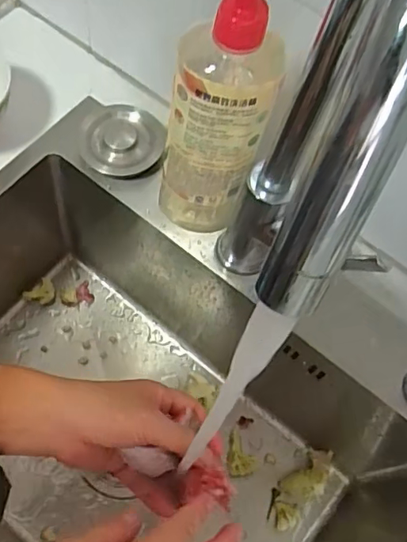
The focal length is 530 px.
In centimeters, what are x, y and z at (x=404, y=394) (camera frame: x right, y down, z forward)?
(16.8, 10.8, 47.2)

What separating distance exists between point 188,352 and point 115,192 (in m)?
0.228

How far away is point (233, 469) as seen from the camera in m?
0.597

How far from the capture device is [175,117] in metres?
0.403

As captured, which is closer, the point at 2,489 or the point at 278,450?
the point at 2,489

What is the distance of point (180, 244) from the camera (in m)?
0.503

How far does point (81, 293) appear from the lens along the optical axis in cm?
66.9

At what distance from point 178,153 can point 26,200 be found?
316 mm

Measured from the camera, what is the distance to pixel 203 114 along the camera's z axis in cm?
37.6

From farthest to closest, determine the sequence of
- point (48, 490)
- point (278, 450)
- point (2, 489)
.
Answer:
point (278, 450)
point (48, 490)
point (2, 489)

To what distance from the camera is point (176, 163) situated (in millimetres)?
434

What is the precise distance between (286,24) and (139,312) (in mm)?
365

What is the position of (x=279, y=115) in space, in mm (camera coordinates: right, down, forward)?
(51, -109, 406)

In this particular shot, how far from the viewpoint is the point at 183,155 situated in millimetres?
420

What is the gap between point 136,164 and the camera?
1.718 feet

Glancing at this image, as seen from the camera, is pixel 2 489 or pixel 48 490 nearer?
pixel 2 489

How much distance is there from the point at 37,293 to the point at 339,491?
0.427 m

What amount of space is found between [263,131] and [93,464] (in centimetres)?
26.9

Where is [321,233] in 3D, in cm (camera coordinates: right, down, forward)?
(3.6, -1.1, 17.7)

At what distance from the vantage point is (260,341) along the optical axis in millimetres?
215

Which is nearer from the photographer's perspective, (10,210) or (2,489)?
(2,489)

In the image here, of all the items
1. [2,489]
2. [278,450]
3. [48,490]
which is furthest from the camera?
[278,450]

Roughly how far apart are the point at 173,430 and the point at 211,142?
20.6cm
